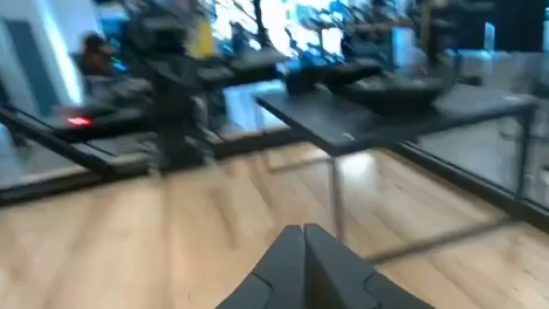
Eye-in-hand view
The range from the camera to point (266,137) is 0.803 meters.
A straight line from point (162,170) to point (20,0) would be 4.499 meters long.
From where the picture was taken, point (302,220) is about 0.488 meters away.
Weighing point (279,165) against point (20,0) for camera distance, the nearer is point (279,165).
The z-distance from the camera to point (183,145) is 0.730 meters.
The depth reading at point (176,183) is 0.678 meters.
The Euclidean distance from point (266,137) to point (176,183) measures 0.220 meters.
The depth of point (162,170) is 0.726 meters.
